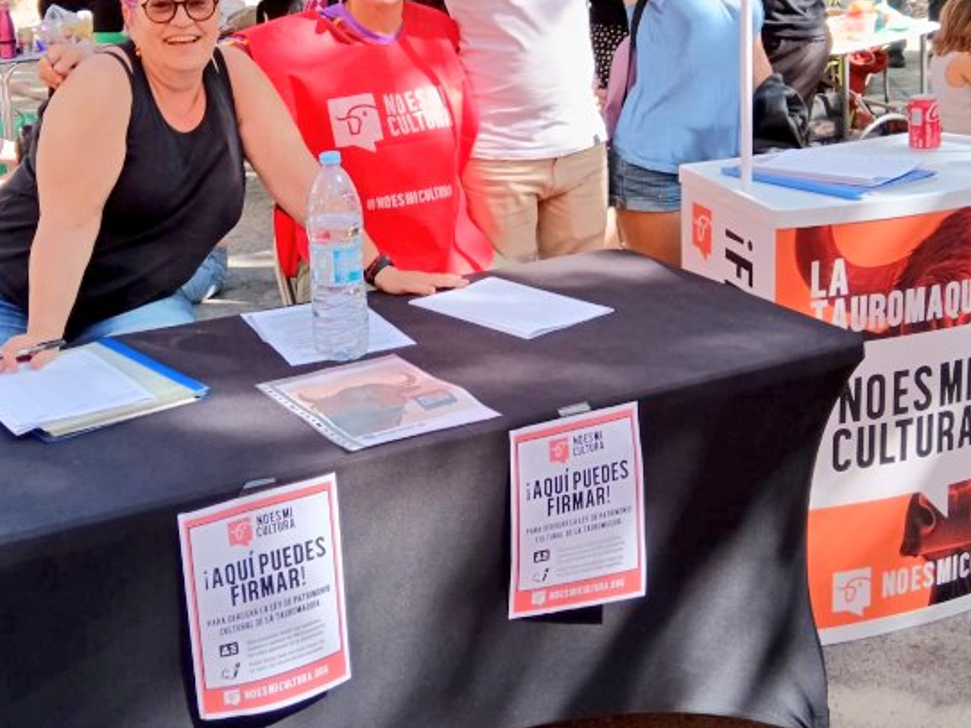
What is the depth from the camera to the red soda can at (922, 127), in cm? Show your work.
Edges: (924, 96), (925, 150)
True size parallel to the image plane ~ 13.2 cm
Size in the image = sqrt((925 - 924)**2 + (150 - 96)**2) = 54 px
Focal length ~ 1470 px
Depth = focal length * true size / size in the image = 1470 * 13.2 / 54 = 359.3 cm
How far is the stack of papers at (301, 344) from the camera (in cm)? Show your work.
Edges: (242, 314), (414, 342)
True size parallel to the image plane ~ 33.8 cm
Size in the image = sqrt((414 - 242)**2 + (342 - 314)**2) = 174 px
Depth = focal length * true size / size in the image = 1470 * 33.8 / 174 = 285.6 cm
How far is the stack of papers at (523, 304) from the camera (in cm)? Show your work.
Edges: (411, 303), (611, 309)
True size parallel to the image plane ~ 40.2 cm
Size in the image = sqrt((611 - 411)**2 + (309 - 303)**2) = 200 px
Depth = focal length * true size / size in the image = 1470 * 40.2 / 200 = 295.5 cm
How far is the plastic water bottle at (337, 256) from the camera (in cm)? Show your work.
Edges: (332, 150), (342, 362)
True size parallel to the image plane ~ 39.8 cm
Size in the image = sqrt((342 - 332)**2 + (362 - 150)**2) = 212 px
Depth = focal length * true size / size in the image = 1470 * 39.8 / 212 = 276.0 cm
